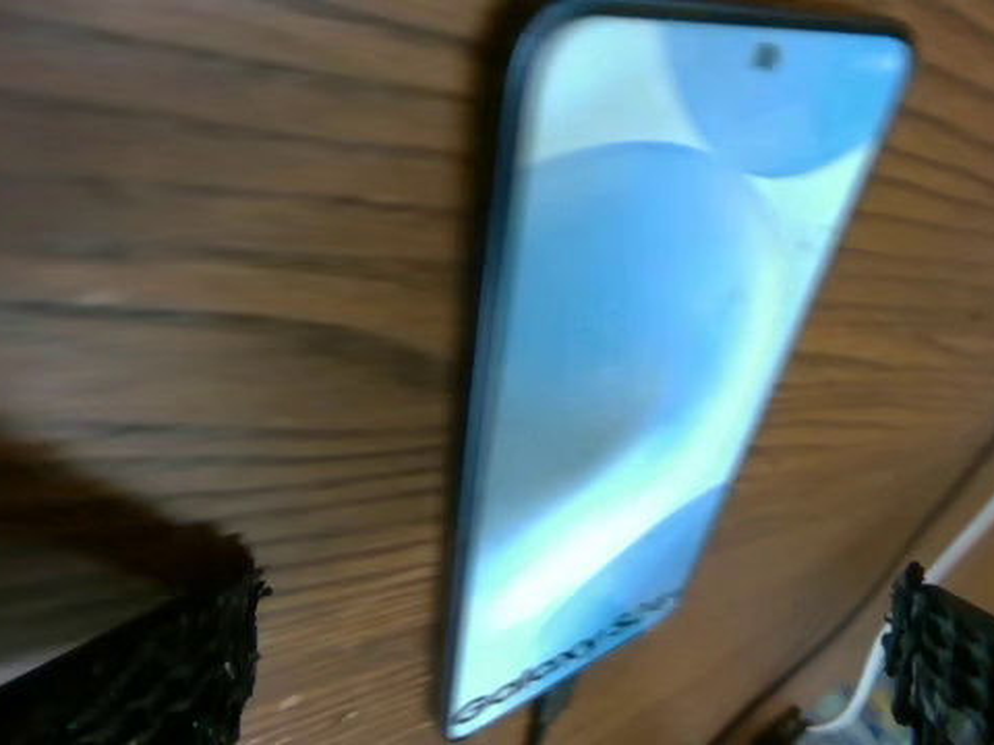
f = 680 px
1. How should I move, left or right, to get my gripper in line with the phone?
Right, I think.
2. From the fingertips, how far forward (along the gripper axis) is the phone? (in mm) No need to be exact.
Roughly 21 millimetres ahead of the tips.
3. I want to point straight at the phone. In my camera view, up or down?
In the picture, up.
